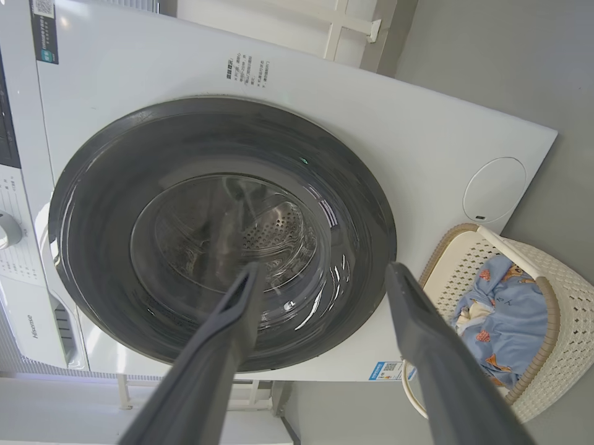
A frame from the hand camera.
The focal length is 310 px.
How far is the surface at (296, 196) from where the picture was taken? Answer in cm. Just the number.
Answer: 41
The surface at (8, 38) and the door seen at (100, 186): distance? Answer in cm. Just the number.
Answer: 17
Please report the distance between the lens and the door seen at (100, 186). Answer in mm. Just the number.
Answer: 364
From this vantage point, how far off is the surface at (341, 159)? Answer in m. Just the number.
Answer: 0.36
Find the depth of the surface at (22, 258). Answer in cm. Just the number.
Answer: 43
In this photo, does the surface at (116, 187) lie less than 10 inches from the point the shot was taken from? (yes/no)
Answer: No.
